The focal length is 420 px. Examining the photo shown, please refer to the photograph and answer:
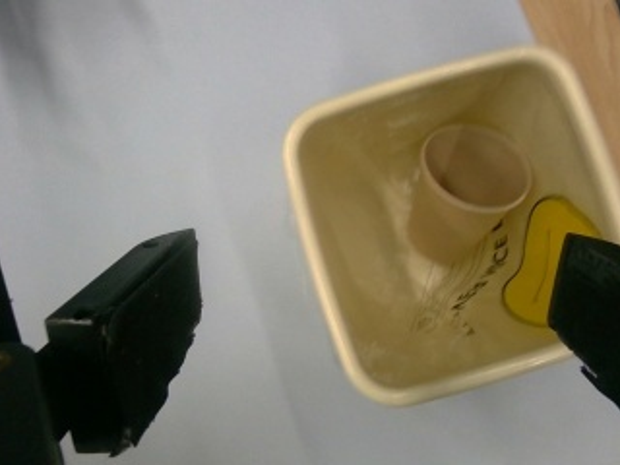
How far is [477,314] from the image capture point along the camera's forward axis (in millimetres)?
263

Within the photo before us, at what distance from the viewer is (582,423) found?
33.2cm

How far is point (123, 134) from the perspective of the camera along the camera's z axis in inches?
14.65

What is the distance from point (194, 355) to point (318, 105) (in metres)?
0.239

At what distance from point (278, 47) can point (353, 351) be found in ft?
0.926

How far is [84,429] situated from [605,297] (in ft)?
0.300

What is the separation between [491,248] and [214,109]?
0.257 metres

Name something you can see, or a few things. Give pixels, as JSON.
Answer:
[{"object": "clear printed wrapper", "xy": [535, 266]}, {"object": "brown paper cup", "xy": [467, 190]}]

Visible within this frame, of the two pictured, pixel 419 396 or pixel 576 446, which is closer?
pixel 419 396

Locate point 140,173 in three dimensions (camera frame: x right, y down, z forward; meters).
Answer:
(-0.145, -0.051, 0.369)

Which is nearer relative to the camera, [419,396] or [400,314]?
[419,396]

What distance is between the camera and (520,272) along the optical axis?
0.274m

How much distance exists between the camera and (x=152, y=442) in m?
0.350

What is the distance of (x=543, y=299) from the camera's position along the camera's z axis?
0.794 ft

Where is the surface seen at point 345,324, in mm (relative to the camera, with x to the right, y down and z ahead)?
(18, 45, 205)

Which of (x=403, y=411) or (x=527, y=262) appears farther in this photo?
(x=403, y=411)

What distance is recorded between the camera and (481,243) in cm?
31.9

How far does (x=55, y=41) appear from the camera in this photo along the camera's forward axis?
382 millimetres
